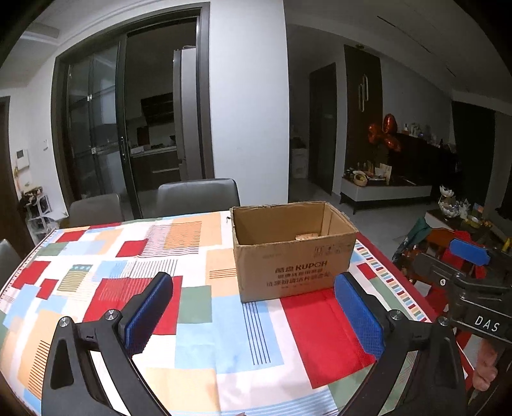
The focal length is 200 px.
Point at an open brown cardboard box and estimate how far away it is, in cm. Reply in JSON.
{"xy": [294, 266], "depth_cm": 34.1}
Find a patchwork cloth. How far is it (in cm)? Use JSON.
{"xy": [179, 307], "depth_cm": 36.1}
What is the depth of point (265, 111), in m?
1.296
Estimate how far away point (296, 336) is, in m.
0.300
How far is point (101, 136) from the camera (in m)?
1.200
